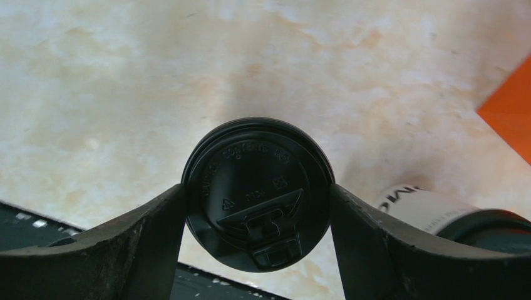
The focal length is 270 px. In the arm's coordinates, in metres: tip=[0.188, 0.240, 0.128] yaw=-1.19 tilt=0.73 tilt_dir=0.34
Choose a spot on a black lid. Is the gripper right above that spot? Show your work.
Black lid: at (258, 176)
Going straight down, the gripper lands at: (258, 189)
Offset right in the image ~ 0.000 m
Offset up in the image ~ 0.009 m
Image right, in the arm's axes = (cos(yaw), sin(yaw)) = (cos(-1.19), sin(-1.19)) = (0.372, -0.928)
Image up, in the arm's axes = (-sin(yaw), cos(yaw)) = (0.928, 0.372)
Move = offset right * image right + offset up * image up = 0.000 * (0.372, -0.928) + 0.009 * (0.928, 0.372) = (0.008, 0.003) m
New position = tip + move = (0.188, 0.240) + (0.008, 0.003) = (0.196, 0.243) m
Length of the move = sqrt(0.008**2 + 0.003**2) = 0.009 m
Lined up (within 0.02 m)? 0.009 < 0.02, so yes
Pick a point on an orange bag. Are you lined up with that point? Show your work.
Orange bag: at (506, 110)
Going straight down, the gripper lands at: (258, 189)
Offset right in the image ~ 0.221 m
Offset up in the image ~ 0.046 m
Image right, in the arm's axes = (cos(yaw), sin(yaw)) = (cos(-1.19), sin(-1.19)) = (0.372, -0.928)
Image up, in the arm's axes = (-sin(yaw), cos(yaw)) = (0.928, 0.372)
Move = offset right * image right + offset up * image up = 0.221 * (0.372, -0.928) + 0.046 * (0.928, 0.372) = (0.125, -0.188) m
New position = tip + move = (0.188, 0.240) + (0.125, -0.188) = (0.313, 0.052) m
Length of the move = sqrt(0.125**2 + (-0.188)**2) = 0.226 m
Lined up (within 0.02 m)? 0.226 >= 0.02, so no
